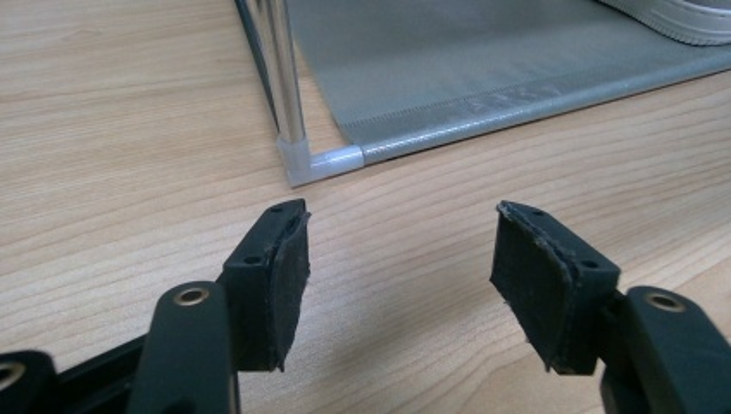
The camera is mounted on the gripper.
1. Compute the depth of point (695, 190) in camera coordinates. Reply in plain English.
The z-distance from the camera to point (695, 190) is 7.1 inches.
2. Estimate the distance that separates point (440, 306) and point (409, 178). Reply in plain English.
The real-world distance between point (440, 306) and point (409, 178) is approximately 2.4 inches.
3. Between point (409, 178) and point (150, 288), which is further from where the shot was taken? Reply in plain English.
Between point (150, 288) and point (409, 178), the more distant from the lens is point (409, 178).
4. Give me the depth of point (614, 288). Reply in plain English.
The photo places point (614, 288) at a depth of 2.7 inches.
